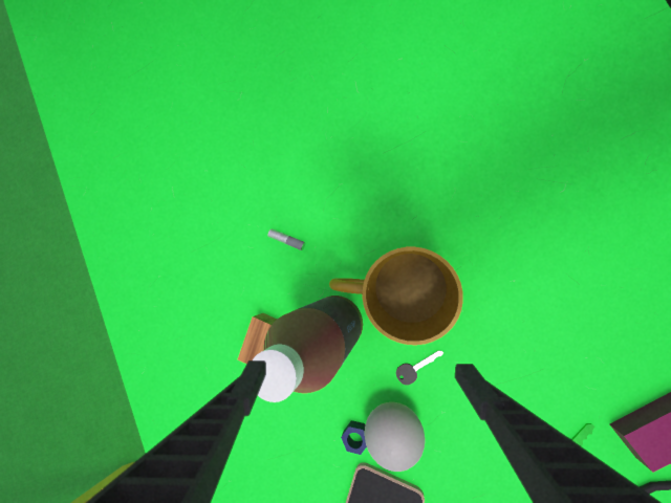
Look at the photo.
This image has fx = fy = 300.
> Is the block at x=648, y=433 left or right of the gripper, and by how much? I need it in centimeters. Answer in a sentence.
To line the gripper up with the block at x=648, y=433, it needs to move 24.7 centimeters right.
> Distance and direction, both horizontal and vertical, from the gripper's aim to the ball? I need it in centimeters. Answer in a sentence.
Aligning the claw with the ball in the tool frame takes 3.9 centimeters right and 12.8 centimeters down.
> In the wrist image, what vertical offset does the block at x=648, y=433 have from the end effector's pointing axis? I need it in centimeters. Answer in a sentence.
The up/down move of the end effector in its own frame that lines it up with the block at x=648, y=433 is 11.4 centimeters down.
